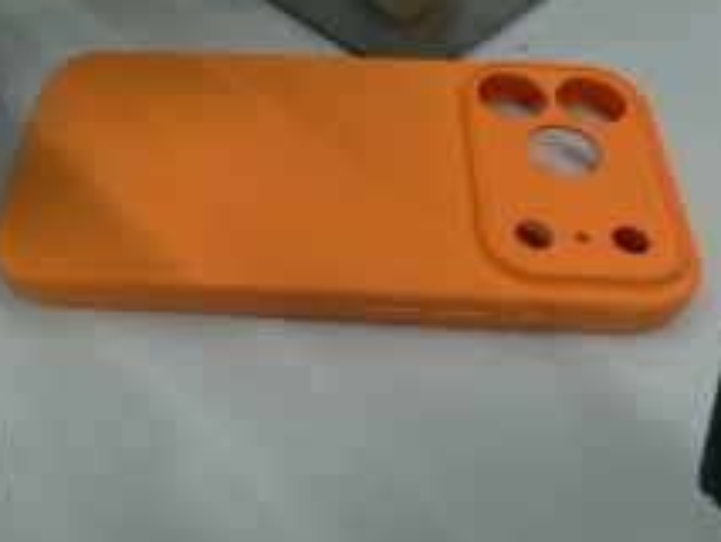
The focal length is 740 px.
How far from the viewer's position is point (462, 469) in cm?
14.1

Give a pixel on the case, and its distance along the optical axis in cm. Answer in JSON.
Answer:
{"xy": [299, 198], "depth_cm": 16.3}

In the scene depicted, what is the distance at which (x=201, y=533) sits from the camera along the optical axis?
0.422 ft

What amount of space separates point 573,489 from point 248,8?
0.525 feet

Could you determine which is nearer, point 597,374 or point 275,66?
point 597,374

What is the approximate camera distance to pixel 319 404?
0.146 metres

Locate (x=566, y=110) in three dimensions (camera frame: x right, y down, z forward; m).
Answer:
(0.050, -0.040, 0.190)

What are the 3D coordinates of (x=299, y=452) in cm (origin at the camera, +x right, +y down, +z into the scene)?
(-1.2, 3.5, 14.0)

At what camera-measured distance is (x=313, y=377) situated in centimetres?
14.9

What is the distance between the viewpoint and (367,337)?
0.512ft

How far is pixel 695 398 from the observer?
15.4 cm

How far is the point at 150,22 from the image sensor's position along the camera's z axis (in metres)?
0.213

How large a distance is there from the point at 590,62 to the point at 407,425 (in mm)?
125

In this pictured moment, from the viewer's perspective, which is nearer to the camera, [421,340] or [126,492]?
[126,492]

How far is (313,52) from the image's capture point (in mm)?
209

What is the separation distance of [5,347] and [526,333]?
0.110 metres

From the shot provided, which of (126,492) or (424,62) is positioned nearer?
(126,492)
